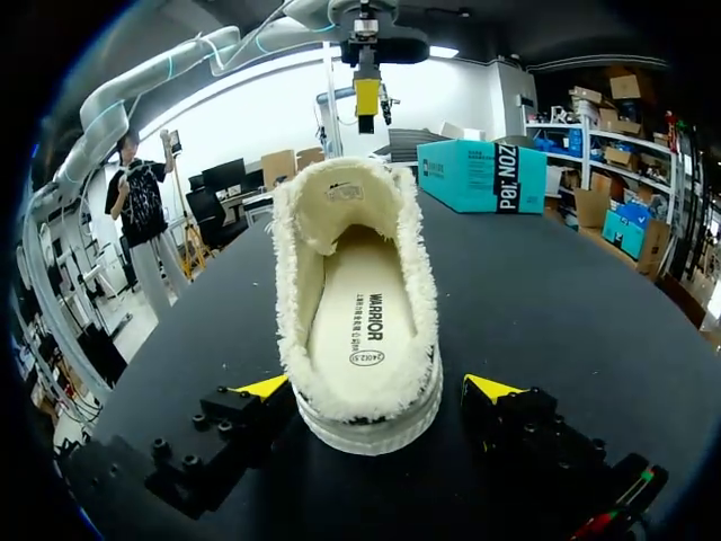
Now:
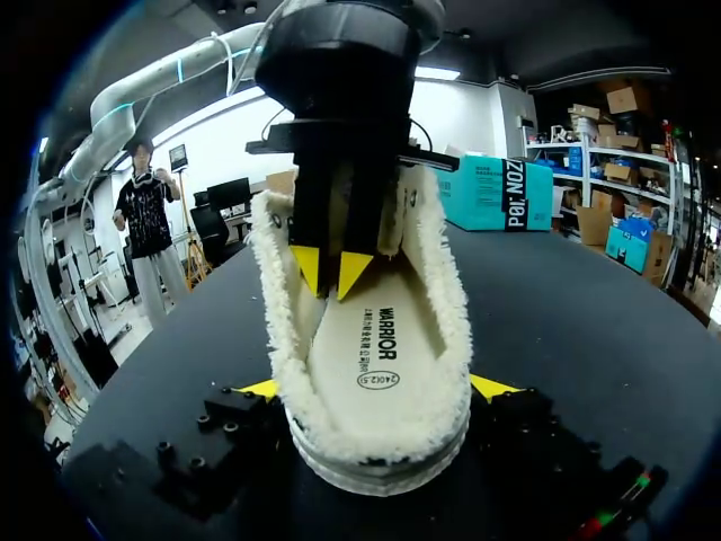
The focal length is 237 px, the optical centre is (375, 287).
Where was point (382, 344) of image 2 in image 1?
[371, 327]
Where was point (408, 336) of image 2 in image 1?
[393, 319]
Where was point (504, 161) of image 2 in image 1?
[496, 146]
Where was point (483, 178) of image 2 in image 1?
[475, 162]
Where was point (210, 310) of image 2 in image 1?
[215, 297]
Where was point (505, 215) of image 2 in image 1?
[496, 198]
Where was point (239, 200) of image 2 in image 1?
[235, 181]
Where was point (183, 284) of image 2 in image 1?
[180, 268]
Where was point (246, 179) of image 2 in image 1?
[241, 160]
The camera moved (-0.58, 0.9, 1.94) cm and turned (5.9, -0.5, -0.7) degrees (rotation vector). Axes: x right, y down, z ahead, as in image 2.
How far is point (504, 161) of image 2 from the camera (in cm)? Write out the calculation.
Same point in image 1: (496, 146)
Lens distortion: too large to triangulate
Depth by eye ≈ 35.2 cm
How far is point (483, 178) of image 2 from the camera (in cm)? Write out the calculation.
Same point in image 1: (475, 162)
Lens distortion: too large to triangulate
Depth by eye ≈ 36.9 cm
